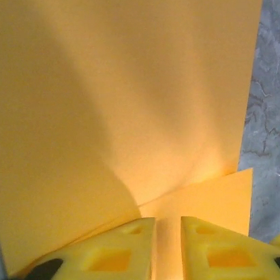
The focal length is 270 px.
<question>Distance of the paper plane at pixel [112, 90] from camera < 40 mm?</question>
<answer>Nope.</answer>
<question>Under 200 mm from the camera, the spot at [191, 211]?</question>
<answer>Yep.</answer>
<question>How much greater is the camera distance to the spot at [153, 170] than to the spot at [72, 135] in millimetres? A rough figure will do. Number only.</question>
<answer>25</answer>
